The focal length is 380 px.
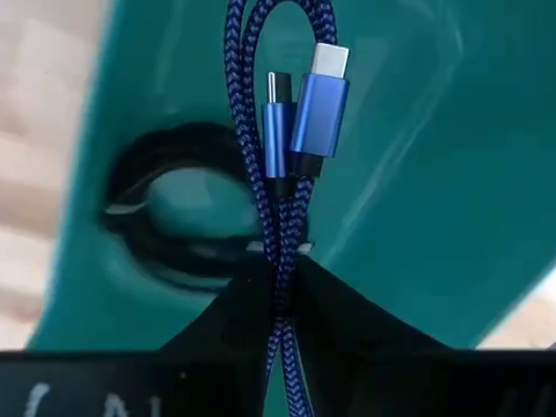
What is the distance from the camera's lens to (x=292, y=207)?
0.096 m

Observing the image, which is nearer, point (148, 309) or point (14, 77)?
point (14, 77)

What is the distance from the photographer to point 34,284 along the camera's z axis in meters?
0.197

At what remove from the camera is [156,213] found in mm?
196

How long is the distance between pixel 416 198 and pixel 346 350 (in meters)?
0.150

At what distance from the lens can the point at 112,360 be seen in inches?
1.33

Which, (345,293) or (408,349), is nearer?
(408,349)

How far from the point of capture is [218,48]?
165 mm

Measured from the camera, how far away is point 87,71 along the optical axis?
154 mm

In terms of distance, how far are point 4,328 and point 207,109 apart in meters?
0.177

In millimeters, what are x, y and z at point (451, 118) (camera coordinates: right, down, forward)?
(84, -44, 191)

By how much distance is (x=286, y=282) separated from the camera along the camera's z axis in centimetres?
9.6

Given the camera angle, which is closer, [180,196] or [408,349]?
[408,349]

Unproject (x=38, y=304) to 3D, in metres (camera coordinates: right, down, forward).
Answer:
(-0.138, 0.055, 0.204)

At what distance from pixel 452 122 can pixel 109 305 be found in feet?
0.686

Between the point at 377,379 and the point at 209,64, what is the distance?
151 mm

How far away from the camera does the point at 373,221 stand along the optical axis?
8.42 inches
